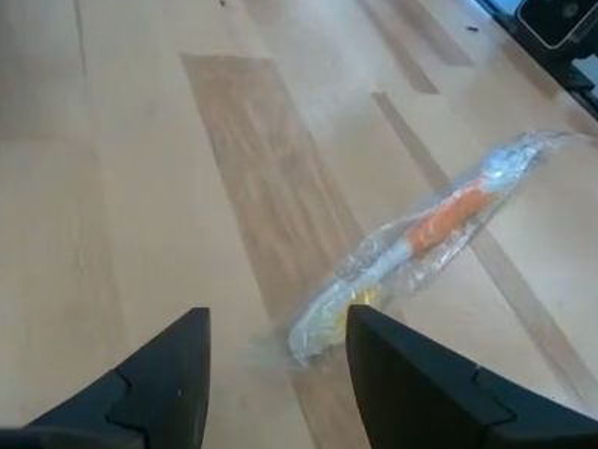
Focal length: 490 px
### Right or left: which way to slide the gripper toward the loose toothbrush @ 417,257? Tell me briefly.
Relative to the gripper, the loose toothbrush @ 417,257 is on the right.

### How much approach distance remains between the fingertips and the loose toothbrush @ 417,257? No need to be exact. Tell me briefly.
The approach-axis offset between the TCP and the loose toothbrush @ 417,257 is 7 cm.

